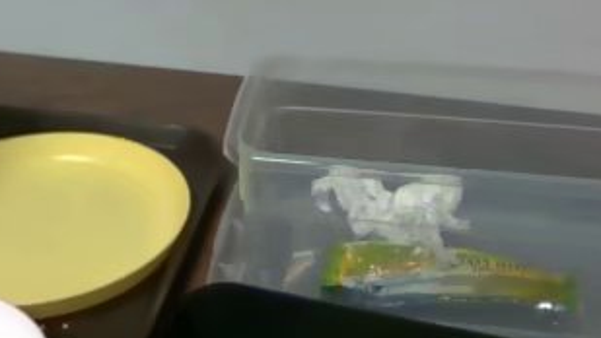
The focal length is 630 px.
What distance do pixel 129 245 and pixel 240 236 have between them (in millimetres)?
67

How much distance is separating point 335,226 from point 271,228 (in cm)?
4.0

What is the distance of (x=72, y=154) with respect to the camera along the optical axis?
1.465 feet

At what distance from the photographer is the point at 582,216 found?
0.440 meters

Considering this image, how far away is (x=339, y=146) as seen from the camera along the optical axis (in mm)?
400

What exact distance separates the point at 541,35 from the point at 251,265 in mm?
346

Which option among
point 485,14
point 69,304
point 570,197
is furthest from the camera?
point 485,14

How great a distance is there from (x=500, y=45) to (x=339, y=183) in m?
0.266

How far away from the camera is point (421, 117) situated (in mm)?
397

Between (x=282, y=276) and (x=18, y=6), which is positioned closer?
(x=282, y=276)

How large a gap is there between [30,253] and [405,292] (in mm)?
217

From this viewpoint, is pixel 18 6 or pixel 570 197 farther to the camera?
pixel 18 6

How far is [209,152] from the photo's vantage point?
1.553ft

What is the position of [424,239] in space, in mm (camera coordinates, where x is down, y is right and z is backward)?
(40, 70, -365)

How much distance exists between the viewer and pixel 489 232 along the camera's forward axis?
0.405 meters

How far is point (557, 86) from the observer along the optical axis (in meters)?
0.577

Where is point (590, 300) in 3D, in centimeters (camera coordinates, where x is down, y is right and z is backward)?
(7.4, 16.2, -36.9)

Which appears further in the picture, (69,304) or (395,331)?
(69,304)

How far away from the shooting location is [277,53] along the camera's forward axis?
600 millimetres

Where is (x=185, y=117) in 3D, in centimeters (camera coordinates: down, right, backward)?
(-4.4, -9.9, -53.6)

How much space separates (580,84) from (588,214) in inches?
7.01

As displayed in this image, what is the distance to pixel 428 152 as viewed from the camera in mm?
411

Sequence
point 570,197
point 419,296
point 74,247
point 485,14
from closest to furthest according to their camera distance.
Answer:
point 419,296 < point 74,247 < point 570,197 < point 485,14
